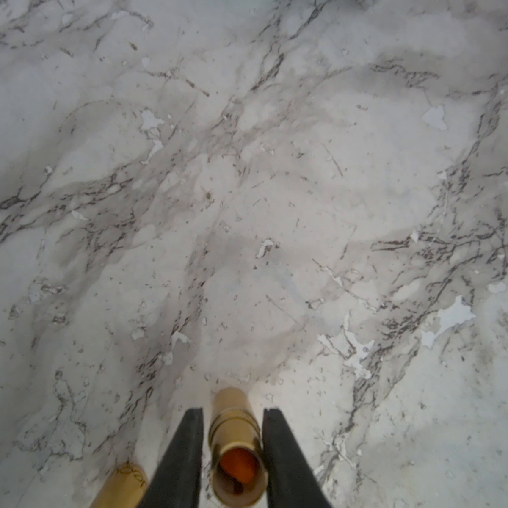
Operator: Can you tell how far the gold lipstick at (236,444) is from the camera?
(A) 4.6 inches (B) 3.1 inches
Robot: (B)
